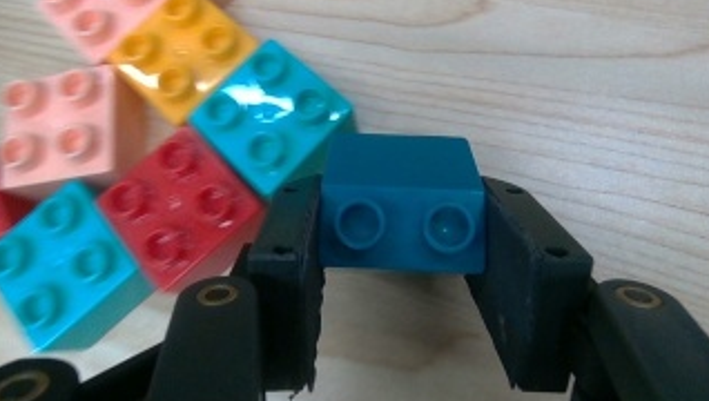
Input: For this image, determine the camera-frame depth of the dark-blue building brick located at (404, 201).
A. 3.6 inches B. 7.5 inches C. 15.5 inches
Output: A
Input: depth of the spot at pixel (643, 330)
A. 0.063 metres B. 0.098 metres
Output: A
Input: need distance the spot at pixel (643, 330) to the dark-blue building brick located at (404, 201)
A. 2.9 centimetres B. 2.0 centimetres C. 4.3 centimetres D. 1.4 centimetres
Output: C
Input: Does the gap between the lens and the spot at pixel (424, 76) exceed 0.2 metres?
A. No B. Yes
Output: A
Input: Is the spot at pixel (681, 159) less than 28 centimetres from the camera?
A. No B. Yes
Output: B
